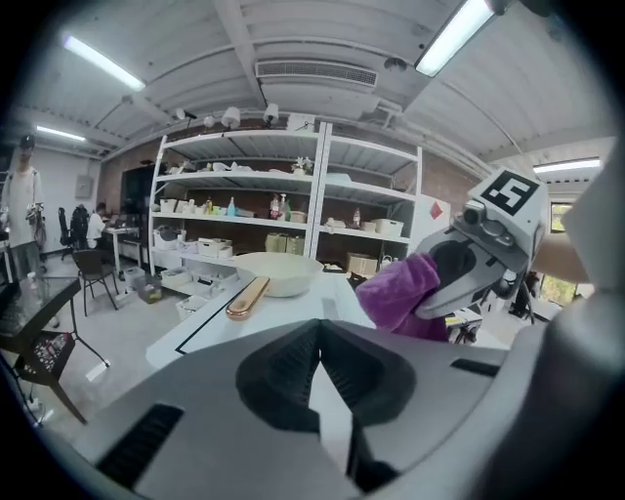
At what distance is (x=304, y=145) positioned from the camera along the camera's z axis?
1342 millimetres

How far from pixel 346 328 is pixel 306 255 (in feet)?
4.00

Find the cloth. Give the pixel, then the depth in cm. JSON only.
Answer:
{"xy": [400, 292], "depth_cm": 10.3}

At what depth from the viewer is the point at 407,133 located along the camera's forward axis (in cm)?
151.7

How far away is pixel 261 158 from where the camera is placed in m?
1.70

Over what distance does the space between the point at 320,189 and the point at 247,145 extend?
1060mm

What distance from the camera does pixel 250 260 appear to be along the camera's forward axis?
1.819 ft

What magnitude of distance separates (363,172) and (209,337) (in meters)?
2.16

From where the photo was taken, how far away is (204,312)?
29.3 cm

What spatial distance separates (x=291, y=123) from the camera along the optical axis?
1.18m

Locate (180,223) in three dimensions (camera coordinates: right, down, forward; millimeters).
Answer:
(-2035, -398, 1753)

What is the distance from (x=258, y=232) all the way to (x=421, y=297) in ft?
6.55

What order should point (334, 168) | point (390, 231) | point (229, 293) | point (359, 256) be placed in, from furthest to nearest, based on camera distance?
1. point (334, 168)
2. point (359, 256)
3. point (390, 231)
4. point (229, 293)

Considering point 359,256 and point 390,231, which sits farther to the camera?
point 359,256

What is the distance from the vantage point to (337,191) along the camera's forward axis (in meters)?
1.56

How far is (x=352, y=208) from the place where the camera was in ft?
6.20

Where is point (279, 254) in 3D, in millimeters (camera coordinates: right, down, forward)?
(-158, 22, 646)

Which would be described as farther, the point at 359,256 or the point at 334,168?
the point at 334,168
